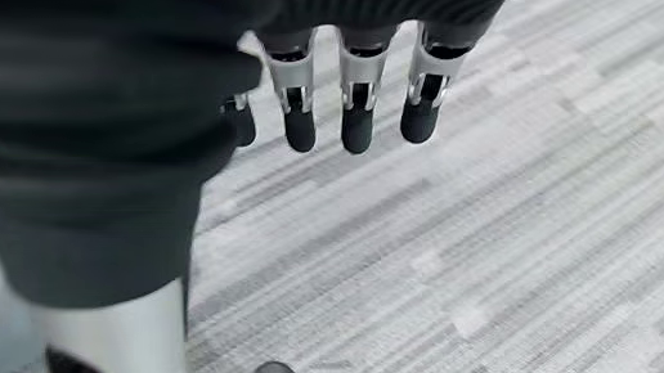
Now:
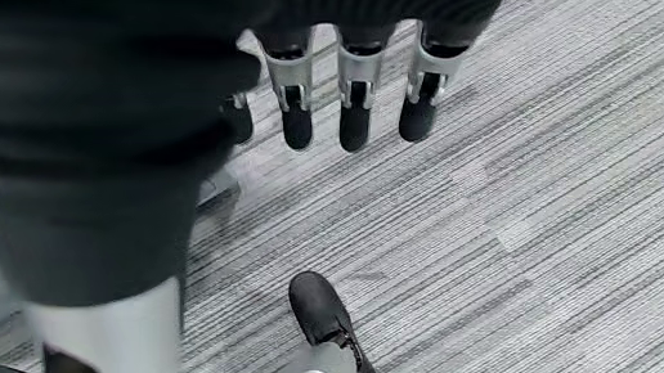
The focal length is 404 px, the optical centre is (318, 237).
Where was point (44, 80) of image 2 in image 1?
on the gripper
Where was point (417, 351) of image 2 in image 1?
out of view
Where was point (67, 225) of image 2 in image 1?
on the gripper
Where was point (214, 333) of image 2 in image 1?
out of view
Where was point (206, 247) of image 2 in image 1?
hidden
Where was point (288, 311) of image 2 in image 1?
out of view
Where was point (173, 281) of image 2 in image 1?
on the gripper
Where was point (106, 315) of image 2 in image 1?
on the gripper
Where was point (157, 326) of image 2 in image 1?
on the gripper
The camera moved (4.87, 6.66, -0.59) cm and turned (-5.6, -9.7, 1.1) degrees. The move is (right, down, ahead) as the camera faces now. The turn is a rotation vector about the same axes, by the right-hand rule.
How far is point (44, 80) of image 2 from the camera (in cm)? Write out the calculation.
In image 1: it moves with the camera, so can't triangulate
Estimated depth ≈ 4.9 cm
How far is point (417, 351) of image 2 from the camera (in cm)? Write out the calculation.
In image 1: out of view, so can't triangulate
Estimated depth ≈ 55.8 cm
